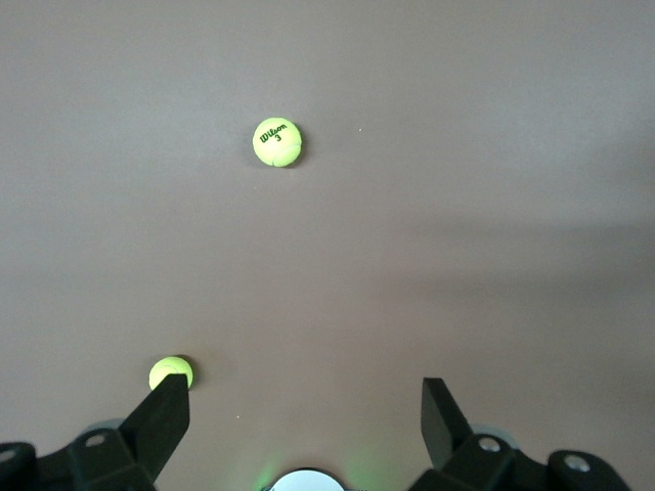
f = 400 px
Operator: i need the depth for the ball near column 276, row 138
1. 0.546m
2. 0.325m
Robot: 1. 0.546m
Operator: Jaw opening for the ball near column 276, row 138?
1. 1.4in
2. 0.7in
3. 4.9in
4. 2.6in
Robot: 4. 2.6in
